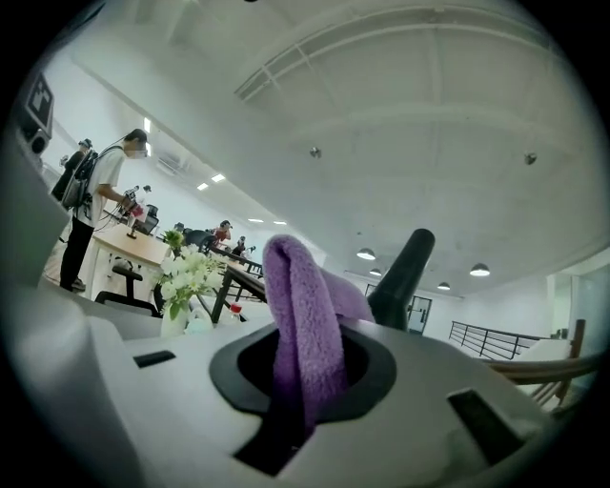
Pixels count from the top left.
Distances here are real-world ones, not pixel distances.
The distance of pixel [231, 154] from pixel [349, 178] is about 2.45 m.
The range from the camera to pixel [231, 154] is 2.08 m.
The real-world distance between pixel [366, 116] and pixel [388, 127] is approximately 0.39 m.
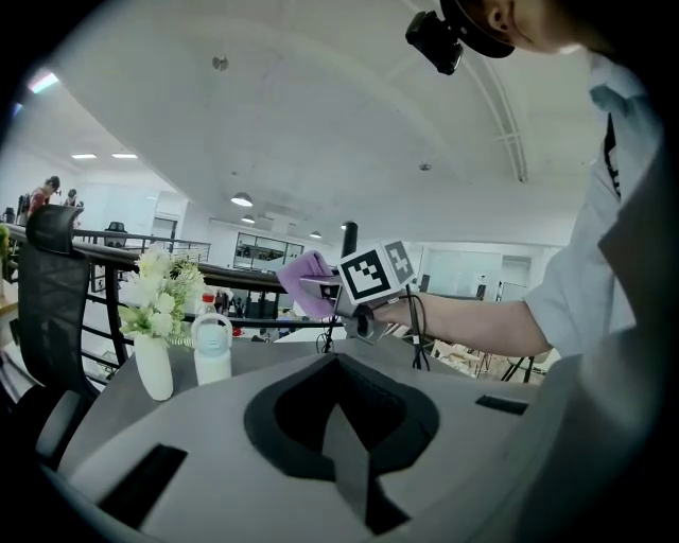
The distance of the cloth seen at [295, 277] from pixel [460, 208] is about 4.22 m.
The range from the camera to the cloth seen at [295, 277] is 0.32 m.
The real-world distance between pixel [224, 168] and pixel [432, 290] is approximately 7.44 m.
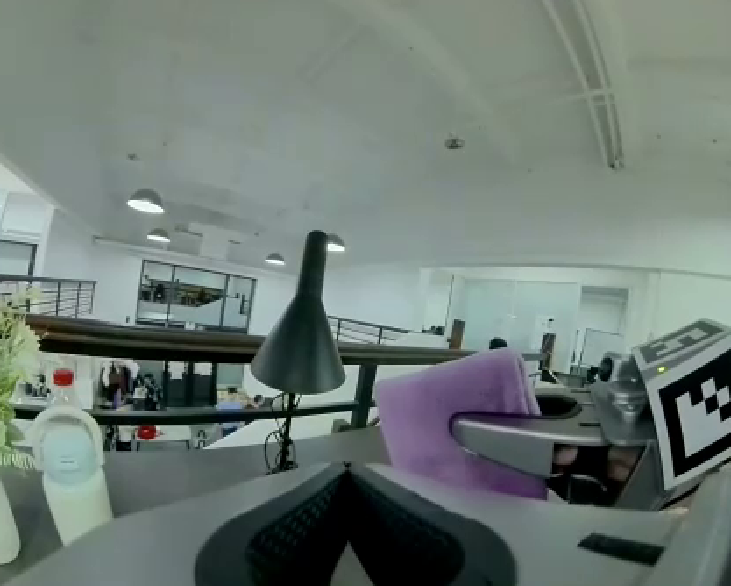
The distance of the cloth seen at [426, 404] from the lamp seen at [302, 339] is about 0.22 m.
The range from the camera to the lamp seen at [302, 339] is 0.37 m.
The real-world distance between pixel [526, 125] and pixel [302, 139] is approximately 2.92 m.
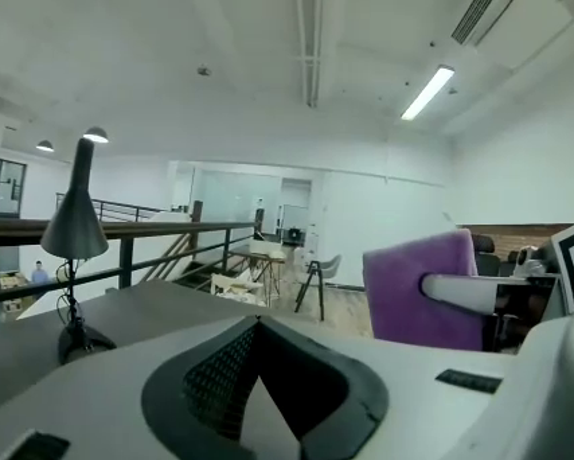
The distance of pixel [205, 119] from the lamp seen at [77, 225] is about 4.38 m.
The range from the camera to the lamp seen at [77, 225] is 0.27 m.
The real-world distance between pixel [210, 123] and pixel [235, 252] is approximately 3.13 m.
